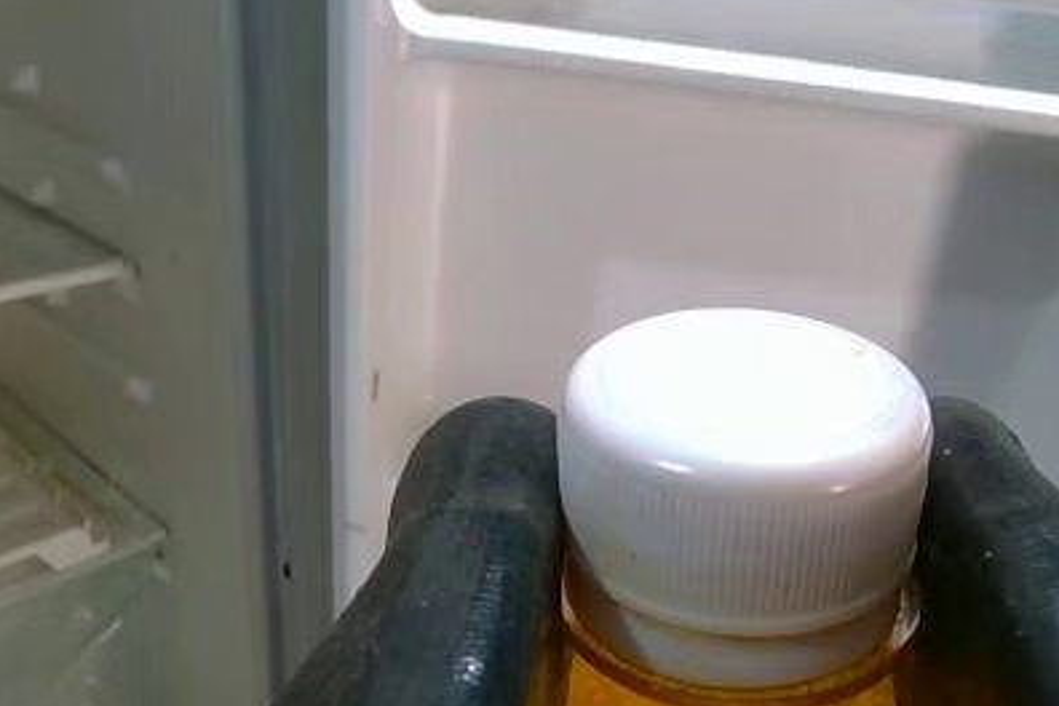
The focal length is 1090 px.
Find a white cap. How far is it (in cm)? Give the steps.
Position in the image: (739, 445)
Edge pixels: (562, 497), (921, 497)
Apparent size = 921 - 562 = 359 px
Physical size ≈ 2.6 cm
Distance = focal length × physical size / apparent size = 1090 × 2.6 / 359 = 7.9 cm
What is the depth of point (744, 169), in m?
0.486
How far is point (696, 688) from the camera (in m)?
0.078
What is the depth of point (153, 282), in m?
0.592
